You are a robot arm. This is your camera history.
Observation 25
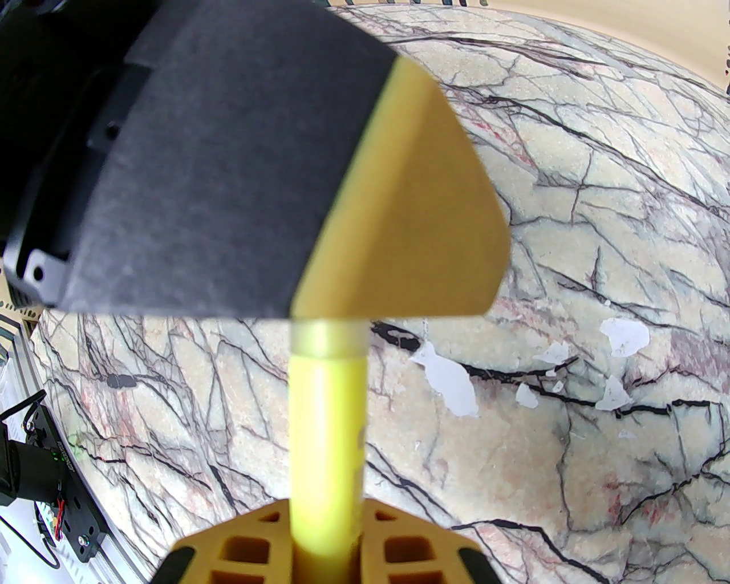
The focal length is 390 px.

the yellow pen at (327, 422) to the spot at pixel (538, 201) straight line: 23.3 cm.
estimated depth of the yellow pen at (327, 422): 6.4 cm.
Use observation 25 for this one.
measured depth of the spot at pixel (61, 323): 39.8 cm.
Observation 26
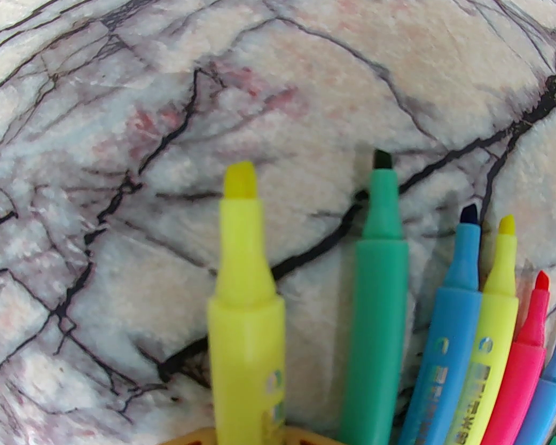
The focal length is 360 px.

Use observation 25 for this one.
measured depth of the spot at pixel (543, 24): 30.2 cm.
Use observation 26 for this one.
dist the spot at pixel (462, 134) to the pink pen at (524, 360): 8.0 cm.
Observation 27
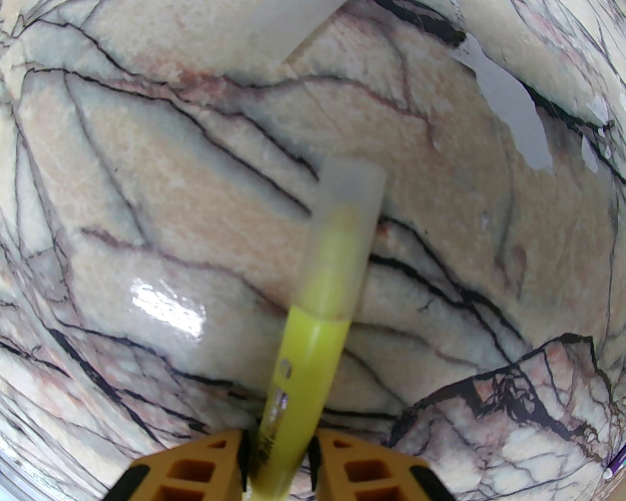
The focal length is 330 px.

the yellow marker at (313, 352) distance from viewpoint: 7.5 cm.
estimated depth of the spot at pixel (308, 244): 8.2 cm.
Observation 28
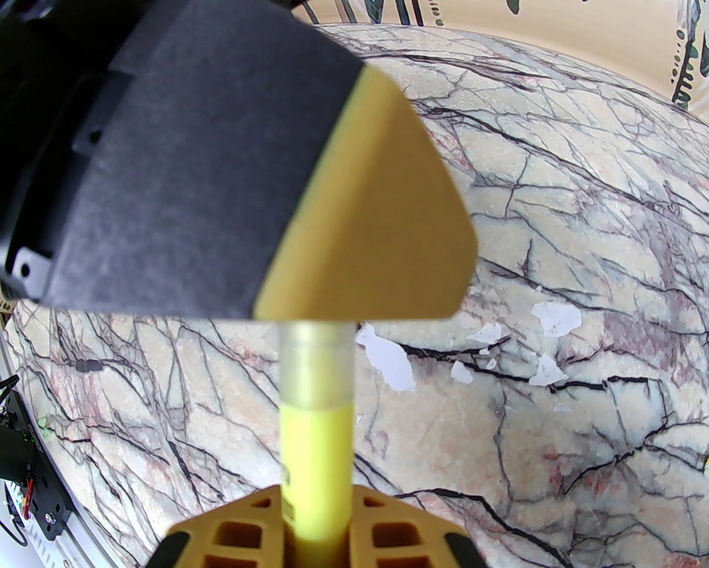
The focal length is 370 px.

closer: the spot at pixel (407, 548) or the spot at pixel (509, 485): The spot at pixel (407, 548).
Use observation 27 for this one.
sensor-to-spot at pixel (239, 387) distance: 8.9 cm.
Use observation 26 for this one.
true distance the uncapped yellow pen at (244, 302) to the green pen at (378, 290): 3.8 cm.
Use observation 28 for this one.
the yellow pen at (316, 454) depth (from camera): 6.2 cm.
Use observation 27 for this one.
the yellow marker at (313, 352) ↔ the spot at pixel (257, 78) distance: 7.0 cm.
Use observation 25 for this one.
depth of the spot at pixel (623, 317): 17.5 cm.
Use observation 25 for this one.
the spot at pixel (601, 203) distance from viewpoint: 20.6 cm.
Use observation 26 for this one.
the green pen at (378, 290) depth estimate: 8.7 cm.
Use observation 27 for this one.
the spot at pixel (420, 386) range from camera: 8.8 cm.
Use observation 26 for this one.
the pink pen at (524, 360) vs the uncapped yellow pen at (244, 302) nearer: The uncapped yellow pen.
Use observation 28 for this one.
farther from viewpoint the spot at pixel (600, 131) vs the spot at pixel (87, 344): The spot at pixel (87, 344).
